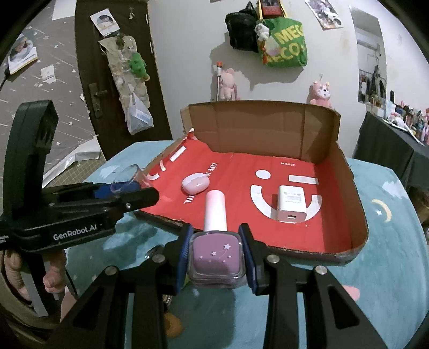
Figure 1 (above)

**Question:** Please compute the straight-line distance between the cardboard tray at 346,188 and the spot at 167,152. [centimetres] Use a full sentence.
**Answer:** The vector from the cardboard tray at 346,188 to the spot at 167,152 has a length of 35.6 cm.

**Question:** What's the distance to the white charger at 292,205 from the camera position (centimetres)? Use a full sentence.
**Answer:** From the look of it, the white charger at 292,205 is 22.8 cm from the camera.

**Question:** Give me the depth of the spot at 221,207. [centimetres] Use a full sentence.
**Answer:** The spot at 221,207 lies at roughly 12.7 cm from the camera.

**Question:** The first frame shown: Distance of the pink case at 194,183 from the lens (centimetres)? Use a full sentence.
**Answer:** The pink case at 194,183 sits 30.8 cm from the camera.

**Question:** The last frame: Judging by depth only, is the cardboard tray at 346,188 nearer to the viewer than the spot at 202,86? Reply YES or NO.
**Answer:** YES

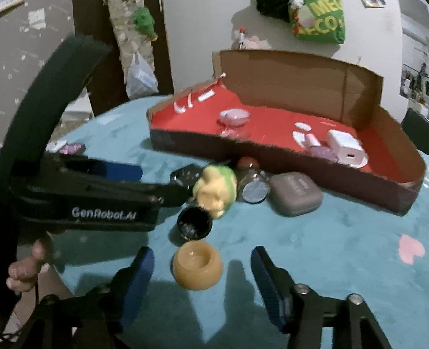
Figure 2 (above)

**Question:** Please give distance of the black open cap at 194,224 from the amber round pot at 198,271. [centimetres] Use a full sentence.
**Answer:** The straight-line distance between the black open cap at 194,224 and the amber round pot at 198,271 is 3.8 cm.

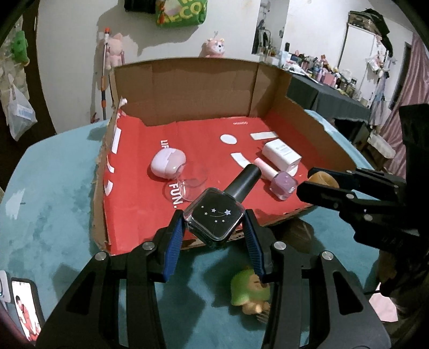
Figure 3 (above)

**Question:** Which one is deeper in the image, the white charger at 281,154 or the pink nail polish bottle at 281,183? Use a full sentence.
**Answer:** From the camera's viewpoint, the farther of the pink nail polish bottle at 281,183 and the white charger at 281,154 is the white charger.

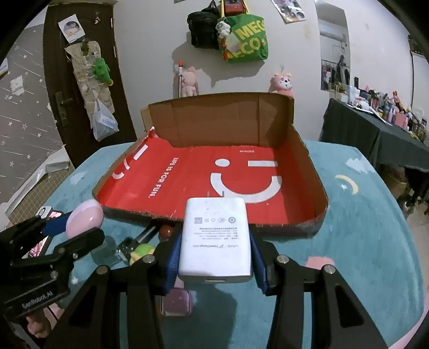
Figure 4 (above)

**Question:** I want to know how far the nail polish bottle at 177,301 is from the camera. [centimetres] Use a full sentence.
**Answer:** The depth of the nail polish bottle at 177,301 is 14.3 cm.

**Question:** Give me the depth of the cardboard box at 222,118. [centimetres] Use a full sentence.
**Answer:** Measured from the camera, the cardboard box at 222,118 is 37.5 cm away.

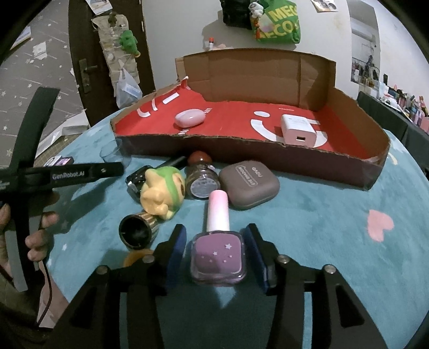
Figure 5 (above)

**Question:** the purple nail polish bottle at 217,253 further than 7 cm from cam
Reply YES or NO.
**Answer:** YES

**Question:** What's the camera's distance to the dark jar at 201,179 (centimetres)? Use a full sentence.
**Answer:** In camera coordinates, the dark jar at 201,179 has a depth of 14.3 cm.

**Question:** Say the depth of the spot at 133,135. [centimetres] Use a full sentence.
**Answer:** Relative to the camera, the spot at 133,135 sits at a depth of 19.1 cm.

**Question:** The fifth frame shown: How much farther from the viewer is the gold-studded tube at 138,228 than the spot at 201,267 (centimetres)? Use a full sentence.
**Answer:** Seen from the camera, the gold-studded tube at 138,228 lies further off than the spot at 201,267 by about 2.2 cm.

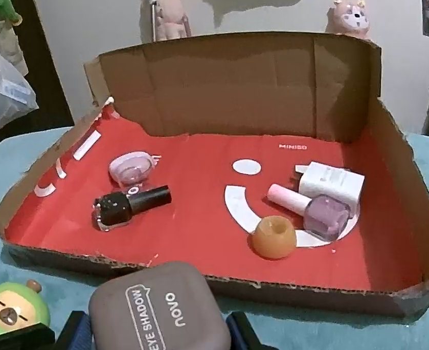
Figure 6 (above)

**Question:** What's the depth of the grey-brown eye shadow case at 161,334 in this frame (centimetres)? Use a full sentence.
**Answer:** From the look of it, the grey-brown eye shadow case at 161,334 is 9.6 cm from the camera.

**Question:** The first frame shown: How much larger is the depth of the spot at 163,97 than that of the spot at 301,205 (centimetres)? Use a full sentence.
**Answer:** From the viewpoint, the spot at 163,97 is farther than the spot at 301,205 by approximately 120.2 cm.

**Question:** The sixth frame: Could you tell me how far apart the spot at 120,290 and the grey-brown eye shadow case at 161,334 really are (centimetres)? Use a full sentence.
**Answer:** The spot at 120,290 and the grey-brown eye shadow case at 161,334 are 2.6 cm apart.

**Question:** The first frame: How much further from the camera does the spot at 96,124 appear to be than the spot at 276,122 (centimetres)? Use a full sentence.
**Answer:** Seen from the camera, the spot at 96,124 lies further off than the spot at 276,122 by about 52.7 cm.

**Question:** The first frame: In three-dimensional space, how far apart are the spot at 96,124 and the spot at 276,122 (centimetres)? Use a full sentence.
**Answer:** As the crow flies, the spot at 96,124 to the spot at 276,122 is 112.6 cm.

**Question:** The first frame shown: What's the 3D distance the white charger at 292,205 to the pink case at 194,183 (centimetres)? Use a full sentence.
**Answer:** Between the white charger at 292,205 and the pink case at 194,183, the distance is 17.7 cm.

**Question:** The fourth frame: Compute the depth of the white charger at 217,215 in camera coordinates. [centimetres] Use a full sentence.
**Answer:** The distance between the lens and the white charger at 217,215 is 11.0 cm.

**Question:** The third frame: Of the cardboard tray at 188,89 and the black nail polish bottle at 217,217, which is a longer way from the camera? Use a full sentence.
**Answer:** Of the cardboard tray at 188,89 and the black nail polish bottle at 217,217, the one farther from the camera is the cardboard tray.

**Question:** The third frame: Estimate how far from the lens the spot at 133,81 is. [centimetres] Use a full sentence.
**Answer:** The spot at 133,81 has a depth from the camera of 24.2 cm.

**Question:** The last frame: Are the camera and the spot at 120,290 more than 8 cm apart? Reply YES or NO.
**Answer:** YES

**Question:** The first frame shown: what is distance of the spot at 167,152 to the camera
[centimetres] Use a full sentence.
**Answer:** From where the picture was taken, the spot at 167,152 is about 34.9 cm away.

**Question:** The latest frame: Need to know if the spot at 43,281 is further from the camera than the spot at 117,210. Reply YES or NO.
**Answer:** NO

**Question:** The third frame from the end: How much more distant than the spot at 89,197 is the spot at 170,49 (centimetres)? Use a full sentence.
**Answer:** The spot at 170,49 is farther from the camera than the spot at 89,197 by 63.5 cm.

